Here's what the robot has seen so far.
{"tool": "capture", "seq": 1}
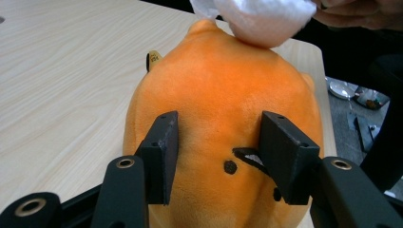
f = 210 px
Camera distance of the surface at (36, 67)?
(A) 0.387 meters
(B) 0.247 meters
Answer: (B)
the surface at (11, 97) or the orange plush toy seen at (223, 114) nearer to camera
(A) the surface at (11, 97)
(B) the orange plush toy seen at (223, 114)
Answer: (B)
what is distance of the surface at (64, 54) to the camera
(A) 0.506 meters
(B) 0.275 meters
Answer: (B)
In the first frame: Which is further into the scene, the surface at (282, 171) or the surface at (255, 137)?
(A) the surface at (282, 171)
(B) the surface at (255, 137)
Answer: (B)
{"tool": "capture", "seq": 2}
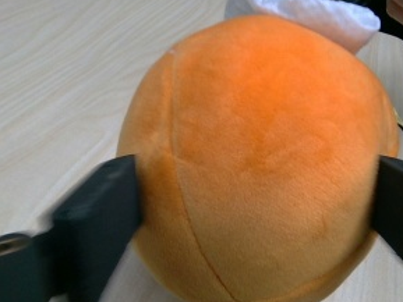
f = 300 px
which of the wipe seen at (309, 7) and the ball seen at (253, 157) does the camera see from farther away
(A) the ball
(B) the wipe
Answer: (B)
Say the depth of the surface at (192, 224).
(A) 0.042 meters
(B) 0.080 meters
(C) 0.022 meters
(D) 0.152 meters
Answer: (B)
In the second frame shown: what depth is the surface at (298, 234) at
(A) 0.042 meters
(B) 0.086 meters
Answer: (B)
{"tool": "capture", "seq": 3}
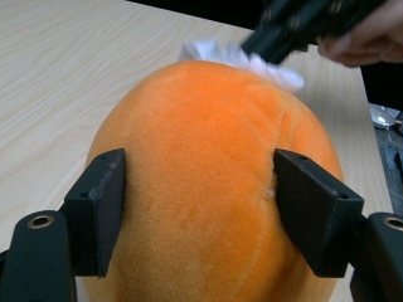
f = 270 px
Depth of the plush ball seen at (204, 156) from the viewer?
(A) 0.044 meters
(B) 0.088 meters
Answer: (B)
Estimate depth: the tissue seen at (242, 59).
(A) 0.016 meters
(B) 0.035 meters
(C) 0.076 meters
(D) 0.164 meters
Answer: (D)
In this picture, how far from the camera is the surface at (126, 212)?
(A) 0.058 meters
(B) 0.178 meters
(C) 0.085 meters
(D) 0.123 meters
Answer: (C)
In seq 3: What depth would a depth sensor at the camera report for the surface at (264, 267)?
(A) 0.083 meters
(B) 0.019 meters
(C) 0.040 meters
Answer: (A)
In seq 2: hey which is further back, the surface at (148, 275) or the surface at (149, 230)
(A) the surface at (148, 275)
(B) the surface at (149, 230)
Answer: (A)
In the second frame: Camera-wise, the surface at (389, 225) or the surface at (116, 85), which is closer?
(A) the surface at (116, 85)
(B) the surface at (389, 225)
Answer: (B)
